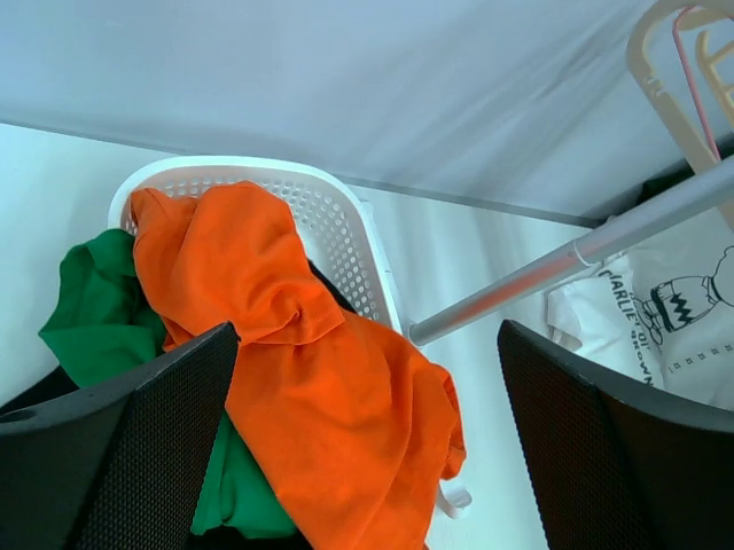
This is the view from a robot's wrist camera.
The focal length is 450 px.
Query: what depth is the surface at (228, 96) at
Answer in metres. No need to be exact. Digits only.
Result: 0.45
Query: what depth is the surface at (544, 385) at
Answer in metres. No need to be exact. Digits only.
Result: 0.11
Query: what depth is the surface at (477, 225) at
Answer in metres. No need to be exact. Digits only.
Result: 0.66
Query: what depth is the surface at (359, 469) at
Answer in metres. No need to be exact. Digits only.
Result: 0.29
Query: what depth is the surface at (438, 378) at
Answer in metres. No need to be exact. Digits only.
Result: 0.39
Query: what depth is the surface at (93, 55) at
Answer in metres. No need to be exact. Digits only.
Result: 0.39
